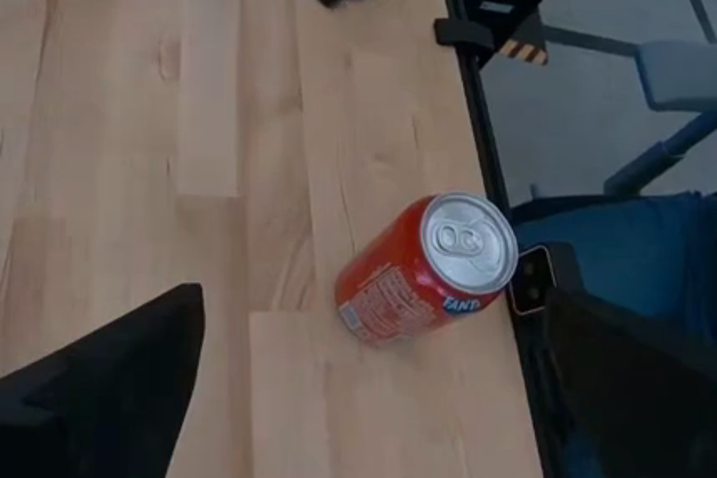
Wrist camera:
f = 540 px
will need to grip the red can at pixel (428, 273), how wide is it
Report lengths in centimetres.

6.0cm

The red can at pixel (428, 273) is how far from the camera (centimetres)?

26.2cm

